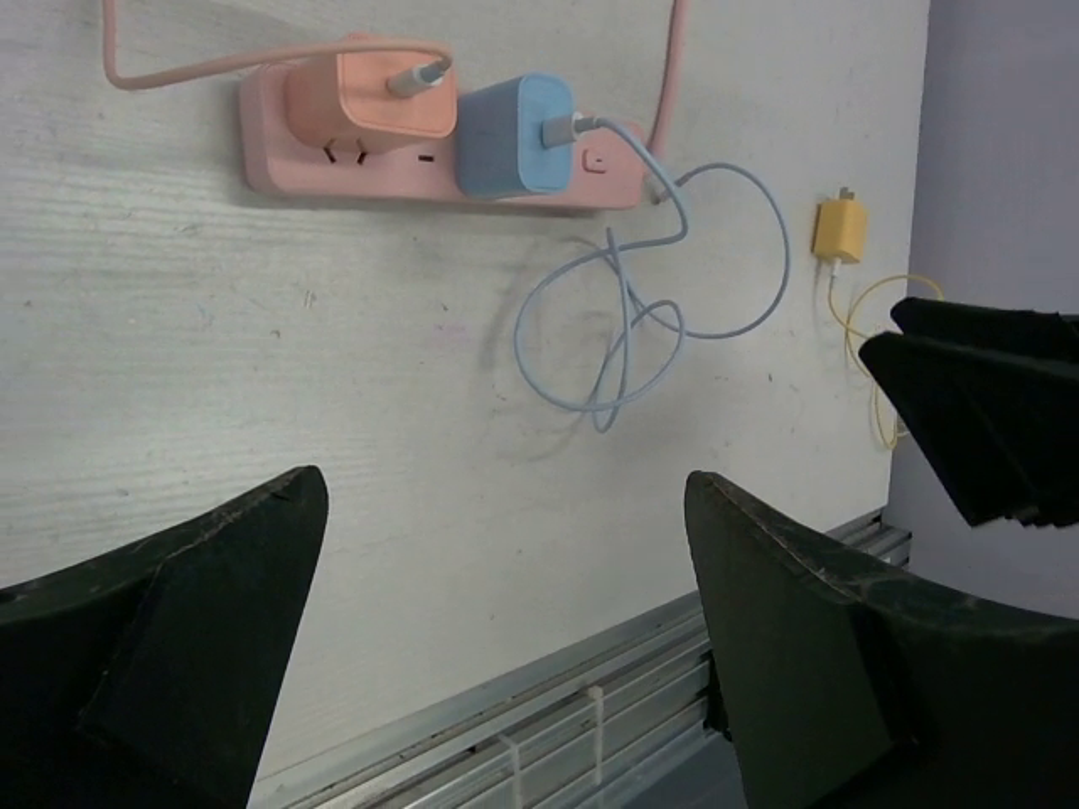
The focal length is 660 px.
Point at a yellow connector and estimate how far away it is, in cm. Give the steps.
Location: (840, 218)
Opposite edges: (816, 222), (865, 229)
Size in the image = √((865 - 816)² + (229 - 222)²) = 49 px
Physical size ≈ 4.1 cm
Depth = focal length · physical size / size in the image = 660 · 4.1 / 49 = 55.2 cm
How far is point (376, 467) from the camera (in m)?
0.30
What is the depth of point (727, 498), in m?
0.12
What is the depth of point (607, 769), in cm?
44.5
